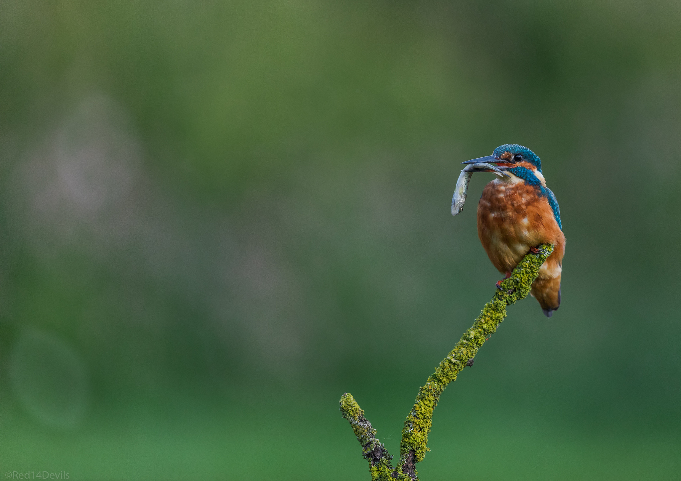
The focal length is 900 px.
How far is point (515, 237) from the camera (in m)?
0.804
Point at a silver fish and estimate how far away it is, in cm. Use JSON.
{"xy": [465, 182], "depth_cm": 72.9}
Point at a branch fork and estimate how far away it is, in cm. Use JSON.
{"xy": [440, 379], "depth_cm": 61.7}
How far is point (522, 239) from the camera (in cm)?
80.4
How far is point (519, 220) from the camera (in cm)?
79.9
